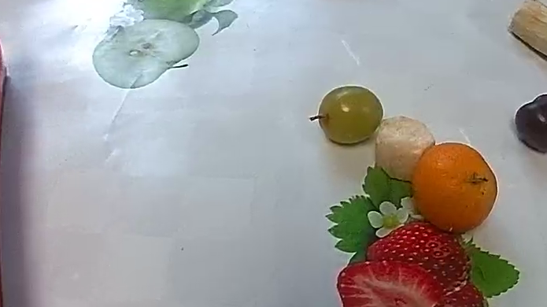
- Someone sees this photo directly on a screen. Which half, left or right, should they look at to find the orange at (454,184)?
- right
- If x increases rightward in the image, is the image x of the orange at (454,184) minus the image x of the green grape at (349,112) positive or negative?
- positive
